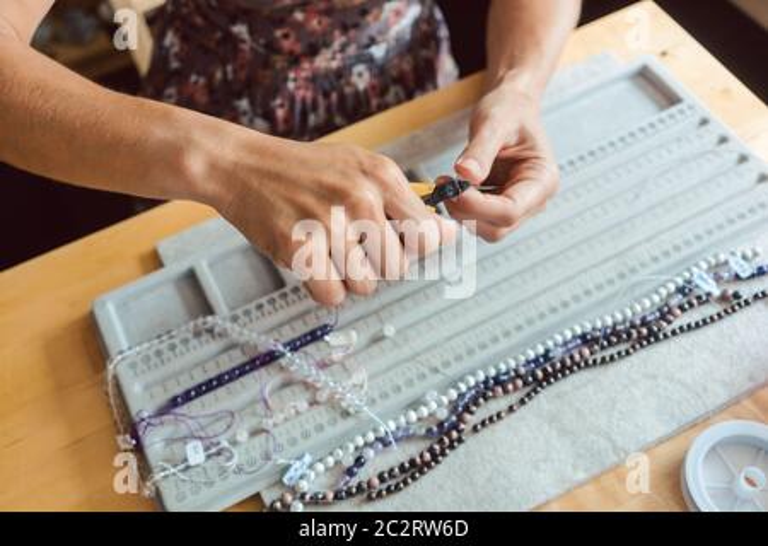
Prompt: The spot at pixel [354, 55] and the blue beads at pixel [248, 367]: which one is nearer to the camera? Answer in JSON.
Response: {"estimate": "blue beads at pixel [248, 367]"}

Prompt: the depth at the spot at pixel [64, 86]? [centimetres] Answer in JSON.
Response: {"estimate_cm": 76.2}

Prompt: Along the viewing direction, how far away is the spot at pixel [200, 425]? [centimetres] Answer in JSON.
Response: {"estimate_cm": 76.0}

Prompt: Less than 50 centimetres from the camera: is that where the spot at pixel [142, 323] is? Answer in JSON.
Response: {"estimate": false}

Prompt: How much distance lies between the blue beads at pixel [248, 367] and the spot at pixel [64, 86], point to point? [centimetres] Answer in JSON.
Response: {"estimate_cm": 21.3}

